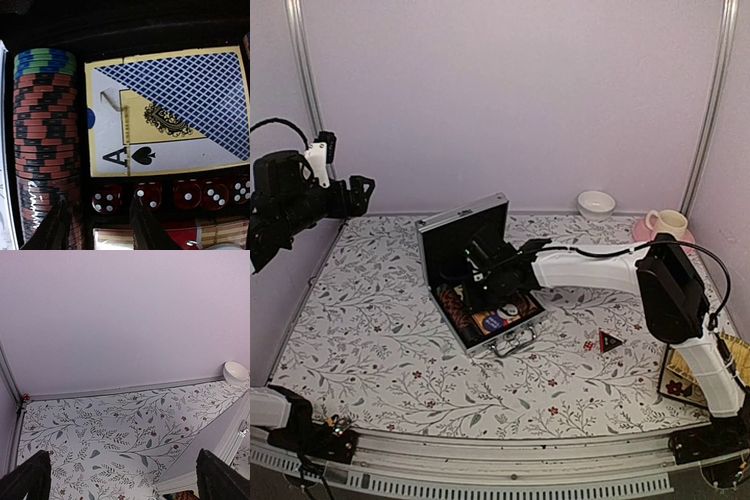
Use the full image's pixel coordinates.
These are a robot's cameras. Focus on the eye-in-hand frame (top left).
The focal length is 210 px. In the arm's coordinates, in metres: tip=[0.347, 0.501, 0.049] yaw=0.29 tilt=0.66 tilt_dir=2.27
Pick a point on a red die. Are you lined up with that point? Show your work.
Red die: pixel (106, 199)
Spot straight below the gripper: (106, 200)
Gap right in the image ~ 0.000 m
Gap up in the image ~ 0.001 m
Image right, in the arm's axes = (cos(yaw), sin(yaw)) = (cos(0.29), sin(0.29)) = (0.958, 0.286)
Image up, in the arm's axes = (-sin(yaw), cos(yaw)) = (-0.286, 0.958)
Move = gap right * image right + gap up * image up = 0.000 * (0.958, 0.286) + 0.001 * (-0.286, 0.958) = (0.000, 0.001) m
Target = tip + move = (0.347, 0.501) + (0.000, 0.001) = (0.347, 0.502) m
Distance to move = sqrt(0.000**2 + 0.001**2) = 0.001 m
Lined up (within 0.02 m)? 0.001 < 0.02, so yes
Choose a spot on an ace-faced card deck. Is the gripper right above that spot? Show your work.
Ace-faced card deck: pixel (173, 111)
Spot straight below the gripper: (106, 200)
Gap right in the image ~ 0.037 m
Gap up in the image ~ 0.048 m
Image right, in the arm's axes = (cos(yaw), sin(yaw)) = (cos(0.29), sin(0.29)) = (0.958, 0.286)
Image up, in the arm's axes = (-sin(yaw), cos(yaw)) = (-0.286, 0.958)
Move = gap right * image right + gap up * image up = 0.037 * (0.958, 0.286) + 0.048 * (-0.286, 0.958) = (0.022, 0.057) m
Target = tip + move = (0.347, 0.501) + (0.022, 0.057) = (0.369, 0.558) m
Distance to move = sqrt(0.022**2 + 0.057**2) = 0.061 m
Lined up (within 0.02 m)? 0.061 >= 0.02, so no
